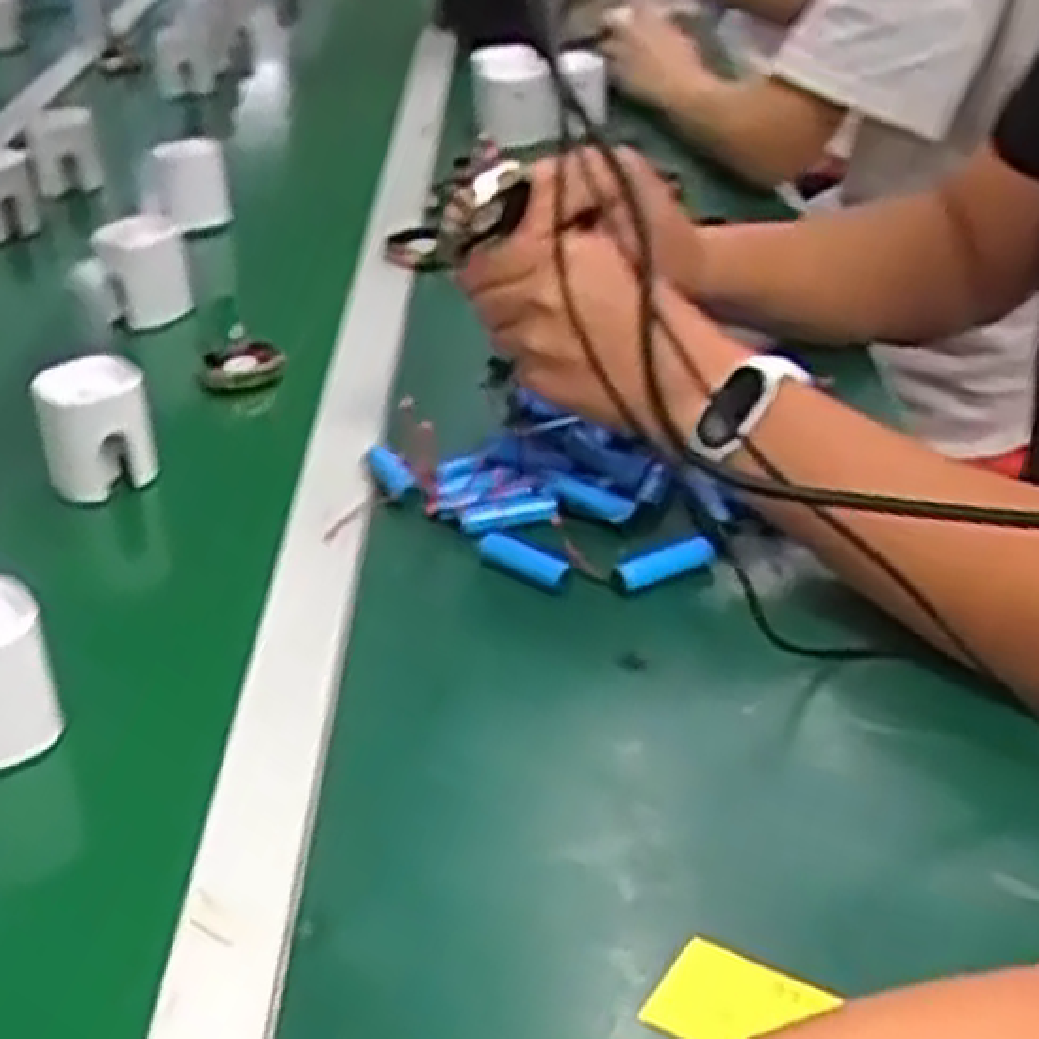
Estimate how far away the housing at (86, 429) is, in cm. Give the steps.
Opposite edges: (74, 358), (106, 501)
True span ≈ 8.5 cm
Apparent span = sqrt((106 - 74)^2 + (501 - 358)^2) = 147 px
Focal length ≈ 1420 px
Depth = focal length * true span / apparent span = 1420 * 8.5 / 147 = 82.1 cm
